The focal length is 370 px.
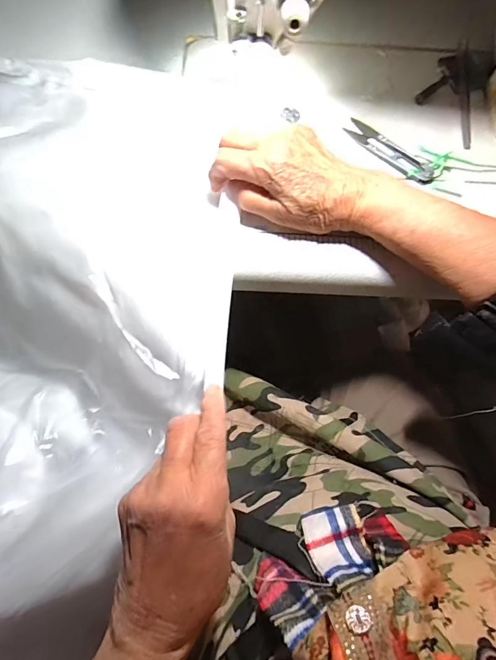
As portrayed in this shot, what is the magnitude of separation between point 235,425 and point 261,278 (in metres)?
0.22

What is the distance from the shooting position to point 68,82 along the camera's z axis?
0.36m

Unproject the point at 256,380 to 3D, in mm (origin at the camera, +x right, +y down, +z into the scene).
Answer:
(11, 62, 450)

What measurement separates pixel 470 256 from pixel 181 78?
33.4cm

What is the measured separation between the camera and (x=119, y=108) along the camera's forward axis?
36.0 centimetres

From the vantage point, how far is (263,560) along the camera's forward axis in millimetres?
292

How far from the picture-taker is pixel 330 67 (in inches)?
15.30

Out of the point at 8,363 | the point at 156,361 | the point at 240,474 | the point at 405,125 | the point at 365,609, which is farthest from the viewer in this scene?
the point at 240,474

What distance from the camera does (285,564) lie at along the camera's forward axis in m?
0.28

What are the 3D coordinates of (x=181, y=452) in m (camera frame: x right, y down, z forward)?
(-0.040, 0.074, 0.221)

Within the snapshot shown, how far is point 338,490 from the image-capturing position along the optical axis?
1.126 feet

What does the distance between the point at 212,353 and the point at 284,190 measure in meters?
0.14

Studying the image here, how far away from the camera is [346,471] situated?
37.3 centimetres

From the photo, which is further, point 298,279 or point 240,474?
point 240,474

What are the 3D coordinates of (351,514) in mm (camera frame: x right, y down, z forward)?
(84, 149, 294)

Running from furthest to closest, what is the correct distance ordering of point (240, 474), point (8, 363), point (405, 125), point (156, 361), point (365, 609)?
point (240, 474)
point (405, 125)
point (8, 363)
point (156, 361)
point (365, 609)

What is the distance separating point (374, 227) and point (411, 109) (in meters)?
0.18

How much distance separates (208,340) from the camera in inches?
11.33

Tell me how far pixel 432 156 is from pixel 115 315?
32.5 cm

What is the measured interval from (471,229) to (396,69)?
0.790 feet

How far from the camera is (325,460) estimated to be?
0.40 meters

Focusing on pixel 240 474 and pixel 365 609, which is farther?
pixel 240 474

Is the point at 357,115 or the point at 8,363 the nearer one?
the point at 8,363
